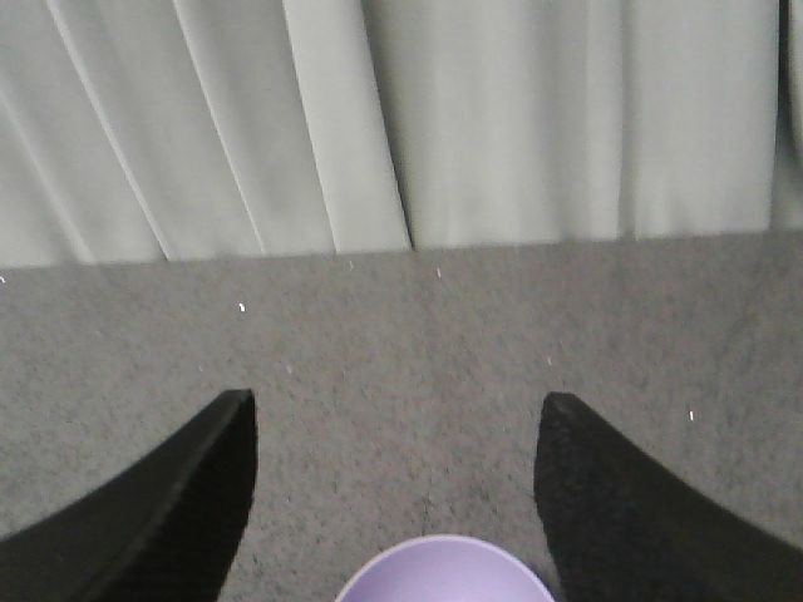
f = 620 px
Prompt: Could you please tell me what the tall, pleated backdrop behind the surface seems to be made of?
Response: Fabric

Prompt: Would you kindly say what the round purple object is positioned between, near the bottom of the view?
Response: The round purple object is between the two dark gripper fingers.

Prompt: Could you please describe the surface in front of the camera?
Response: It is a dark grey-brown surface scattered with small light speckles.

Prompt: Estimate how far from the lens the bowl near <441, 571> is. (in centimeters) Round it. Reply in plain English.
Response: 38 cm, roughly.

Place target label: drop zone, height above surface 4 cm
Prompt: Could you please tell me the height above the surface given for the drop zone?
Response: 4 cm

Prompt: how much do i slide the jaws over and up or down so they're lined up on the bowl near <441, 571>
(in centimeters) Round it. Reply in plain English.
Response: You'd go 3 cm right and 23 cm down.

